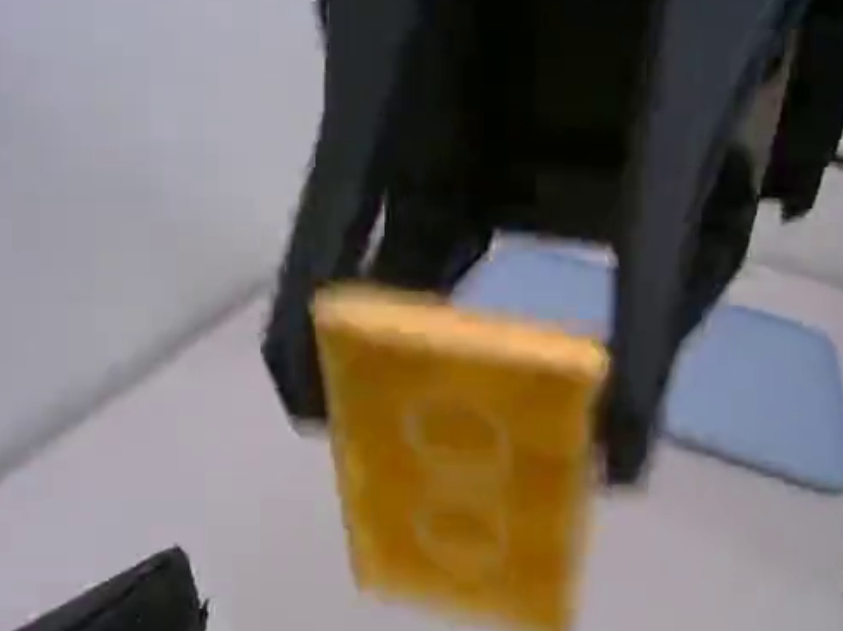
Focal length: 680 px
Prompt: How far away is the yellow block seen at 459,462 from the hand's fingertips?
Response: about 28 mm

